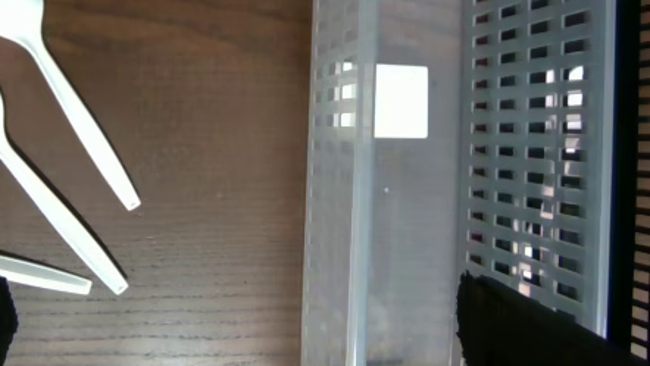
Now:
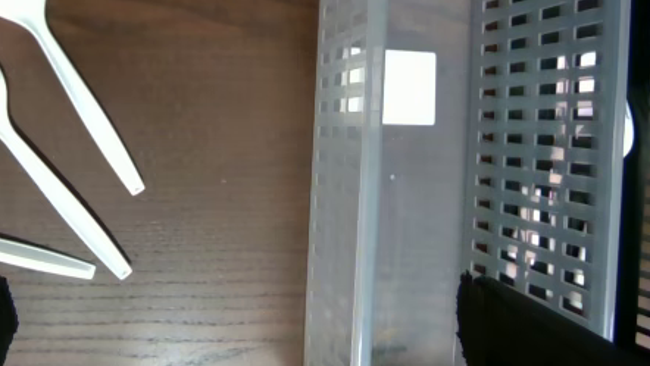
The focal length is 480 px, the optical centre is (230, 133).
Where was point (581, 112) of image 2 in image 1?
[570, 125]
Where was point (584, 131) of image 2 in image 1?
[574, 144]
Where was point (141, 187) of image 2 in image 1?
[137, 202]
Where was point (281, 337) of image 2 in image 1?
[277, 351]
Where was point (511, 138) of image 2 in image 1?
[502, 151]
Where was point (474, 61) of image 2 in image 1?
[465, 74]
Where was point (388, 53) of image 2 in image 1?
[380, 68]
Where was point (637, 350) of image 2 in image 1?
[632, 361]
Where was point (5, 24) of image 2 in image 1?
[2, 42]
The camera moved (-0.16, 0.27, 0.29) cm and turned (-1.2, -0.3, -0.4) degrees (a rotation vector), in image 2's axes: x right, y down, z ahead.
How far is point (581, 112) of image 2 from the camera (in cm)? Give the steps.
Same point in image 1: (570, 125)
Lens distortion: small
Corrected for the turn = (570, 125) rotated by (1.2, 0.3, 0.4) degrees = (574, 117)
Disparity in x = 574 - 581 = -7 px, too small to triangulate
Depth by eye: about 23.7 cm
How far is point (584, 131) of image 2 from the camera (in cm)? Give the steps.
Same point in image 1: (574, 144)
Lens distortion: small
Corrected for the turn = (574, 144) rotated by (1.2, 0.3, 0.4) degrees = (578, 136)
Disparity in x = 578 - 584 = -6 px, too small to triangulate
Depth by eye: about 22.9 cm
